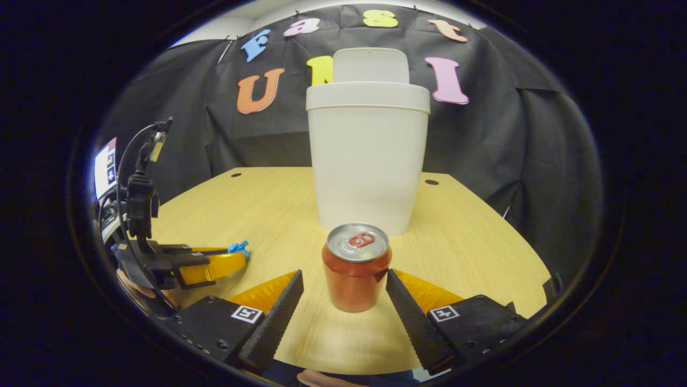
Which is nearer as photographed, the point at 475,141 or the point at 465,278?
the point at 465,278

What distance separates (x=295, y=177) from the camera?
0.653 meters

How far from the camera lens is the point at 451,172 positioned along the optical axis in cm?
67.6

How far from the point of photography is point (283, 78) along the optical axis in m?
0.619

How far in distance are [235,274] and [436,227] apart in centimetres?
41.1

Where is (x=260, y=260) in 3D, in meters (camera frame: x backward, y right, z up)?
(-0.252, -0.147, -0.122)

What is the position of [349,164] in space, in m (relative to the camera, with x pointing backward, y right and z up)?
(-0.272, 0.006, 0.063)

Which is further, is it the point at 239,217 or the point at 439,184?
the point at 439,184

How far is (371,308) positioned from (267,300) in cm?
15.1

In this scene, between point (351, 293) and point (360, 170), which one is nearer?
point (351, 293)

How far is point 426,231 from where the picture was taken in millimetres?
327

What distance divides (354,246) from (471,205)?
1.537ft

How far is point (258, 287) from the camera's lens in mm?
102

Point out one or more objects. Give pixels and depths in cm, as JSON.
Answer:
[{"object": "blue paper", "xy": [238, 248], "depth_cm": 24.1}, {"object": "bin", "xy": [367, 156], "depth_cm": 25.8}, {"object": "pop can", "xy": [356, 267], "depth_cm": 13.0}]

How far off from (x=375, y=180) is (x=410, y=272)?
0.589 feet

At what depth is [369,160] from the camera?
261 mm

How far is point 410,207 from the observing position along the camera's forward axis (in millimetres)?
302

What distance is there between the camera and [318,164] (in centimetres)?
28.8
